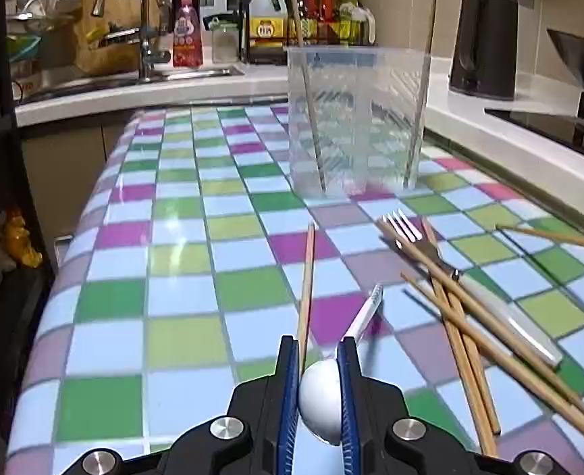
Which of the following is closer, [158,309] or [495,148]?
[158,309]

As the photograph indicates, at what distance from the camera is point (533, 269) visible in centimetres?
30.5

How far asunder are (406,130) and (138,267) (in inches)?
11.80

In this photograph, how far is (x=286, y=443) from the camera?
77 mm

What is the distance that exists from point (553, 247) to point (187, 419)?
1.107 feet

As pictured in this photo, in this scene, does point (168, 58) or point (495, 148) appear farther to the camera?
point (168, 58)

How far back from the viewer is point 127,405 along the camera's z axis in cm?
19.4

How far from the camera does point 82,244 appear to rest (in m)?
0.34

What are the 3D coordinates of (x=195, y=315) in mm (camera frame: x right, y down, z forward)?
(-63, 51, 263)

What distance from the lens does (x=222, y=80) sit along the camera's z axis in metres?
0.92

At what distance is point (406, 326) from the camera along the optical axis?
0.835 feet

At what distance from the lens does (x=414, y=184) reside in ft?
1.50

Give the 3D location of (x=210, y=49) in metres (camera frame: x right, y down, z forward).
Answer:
(-0.297, -0.664, 1.352)

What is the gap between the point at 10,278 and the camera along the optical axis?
2.743ft

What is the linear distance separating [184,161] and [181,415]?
397 millimetres

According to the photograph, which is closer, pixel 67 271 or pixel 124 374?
pixel 124 374

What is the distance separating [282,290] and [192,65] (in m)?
1.22

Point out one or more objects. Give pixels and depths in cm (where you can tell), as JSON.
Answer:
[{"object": "clear plastic container", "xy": [356, 122]}, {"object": "white spoon", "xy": [322, 399], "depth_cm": 11.6}]
